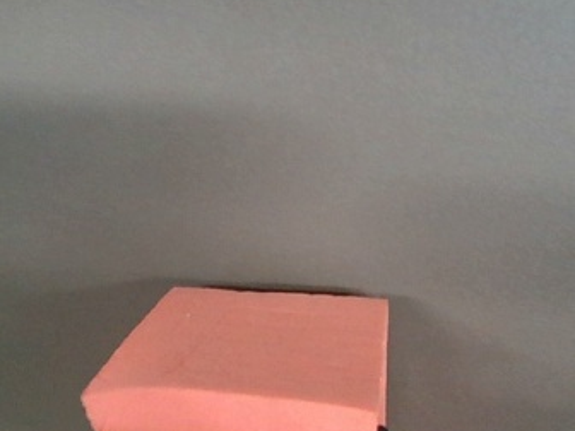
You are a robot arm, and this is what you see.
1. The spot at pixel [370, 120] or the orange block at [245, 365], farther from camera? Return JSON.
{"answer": "spot at pixel [370, 120]"}
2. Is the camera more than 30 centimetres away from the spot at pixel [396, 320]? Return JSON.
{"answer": false}
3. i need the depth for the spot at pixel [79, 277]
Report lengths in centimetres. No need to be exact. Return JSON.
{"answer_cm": 21}
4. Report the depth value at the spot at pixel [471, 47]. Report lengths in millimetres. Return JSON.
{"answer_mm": 180}
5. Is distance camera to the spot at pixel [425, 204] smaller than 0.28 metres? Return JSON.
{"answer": true}
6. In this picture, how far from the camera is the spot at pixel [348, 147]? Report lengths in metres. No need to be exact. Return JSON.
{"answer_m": 0.19}
